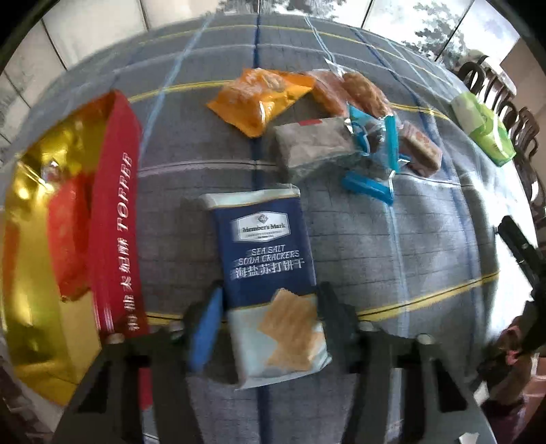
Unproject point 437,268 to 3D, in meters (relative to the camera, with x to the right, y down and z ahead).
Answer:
(0.142, 0.031, 0.137)

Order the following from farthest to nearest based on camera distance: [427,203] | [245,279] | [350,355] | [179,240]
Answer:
[427,203] > [179,240] > [245,279] > [350,355]

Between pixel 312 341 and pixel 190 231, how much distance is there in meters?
0.100

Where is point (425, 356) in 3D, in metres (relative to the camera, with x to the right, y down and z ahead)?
(0.056, 0.045, 0.051)

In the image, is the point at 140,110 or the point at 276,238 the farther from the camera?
the point at 140,110

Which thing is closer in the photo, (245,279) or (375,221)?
(245,279)

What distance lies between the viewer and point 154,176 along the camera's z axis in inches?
5.51

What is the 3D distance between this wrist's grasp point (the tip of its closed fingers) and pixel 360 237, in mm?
70

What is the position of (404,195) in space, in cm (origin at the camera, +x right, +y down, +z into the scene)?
(11.3, -3.1, 15.3)

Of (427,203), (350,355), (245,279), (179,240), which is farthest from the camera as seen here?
(427,203)

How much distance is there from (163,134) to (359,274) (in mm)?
192

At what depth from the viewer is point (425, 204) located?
6.02 inches

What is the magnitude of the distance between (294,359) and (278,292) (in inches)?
1.49

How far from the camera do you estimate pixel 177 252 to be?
127mm

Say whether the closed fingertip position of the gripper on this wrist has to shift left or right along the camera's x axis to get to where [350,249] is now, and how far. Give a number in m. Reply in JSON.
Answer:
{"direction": "right", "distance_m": 0.053}

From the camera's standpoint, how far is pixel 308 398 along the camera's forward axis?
10.3cm

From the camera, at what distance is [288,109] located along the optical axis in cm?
16.6

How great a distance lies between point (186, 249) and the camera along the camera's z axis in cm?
12.7

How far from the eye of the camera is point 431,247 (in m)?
0.142

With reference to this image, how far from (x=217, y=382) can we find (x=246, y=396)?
20 mm

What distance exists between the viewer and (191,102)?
0.164 meters

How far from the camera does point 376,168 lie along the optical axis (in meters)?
0.135

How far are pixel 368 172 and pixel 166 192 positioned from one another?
0.484 feet

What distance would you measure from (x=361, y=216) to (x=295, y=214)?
0.057 meters

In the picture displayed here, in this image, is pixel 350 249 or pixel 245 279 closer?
pixel 245 279

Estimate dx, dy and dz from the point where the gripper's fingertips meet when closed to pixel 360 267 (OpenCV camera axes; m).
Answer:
(0.060, -0.011, 0.002)

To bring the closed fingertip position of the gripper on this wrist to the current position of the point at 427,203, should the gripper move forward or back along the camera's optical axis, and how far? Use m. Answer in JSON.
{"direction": "forward", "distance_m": 0.023}
